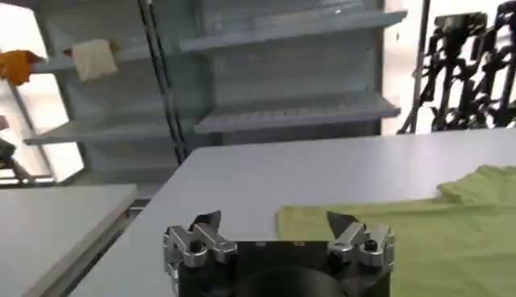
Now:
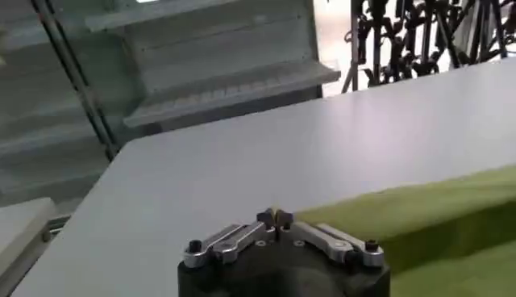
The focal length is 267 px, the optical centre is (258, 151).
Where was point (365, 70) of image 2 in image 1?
[432, 108]
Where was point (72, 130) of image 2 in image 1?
[153, 128]
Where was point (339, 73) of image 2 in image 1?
[399, 109]
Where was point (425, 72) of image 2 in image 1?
[504, 117]
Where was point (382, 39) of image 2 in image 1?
[453, 80]
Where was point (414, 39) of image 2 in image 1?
[492, 83]
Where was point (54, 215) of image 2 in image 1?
[136, 196]
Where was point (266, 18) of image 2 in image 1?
[335, 48]
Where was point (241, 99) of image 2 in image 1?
[298, 122]
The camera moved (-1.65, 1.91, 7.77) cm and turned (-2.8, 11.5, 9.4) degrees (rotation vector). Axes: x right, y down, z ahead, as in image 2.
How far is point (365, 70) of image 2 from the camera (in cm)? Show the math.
In image 1: (432, 108)
Lens distortion: small
Without the rotation = (432, 108) rotated by (2.8, -11.5, -9.4) degrees = (356, 78)
Parallax in x = 356 - 365 = -9 px, too small to triangulate
Depth by eye ~ 130.7 cm
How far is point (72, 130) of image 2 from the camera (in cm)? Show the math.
In image 1: (153, 128)
Lens distortion: small
Without the rotation = (153, 128) rotated by (2.8, -11.5, -9.4) degrees = (81, 136)
Parallax in x = 81 - 72 = 9 px, too small to triangulate
Depth by eye ~ 105.8 cm
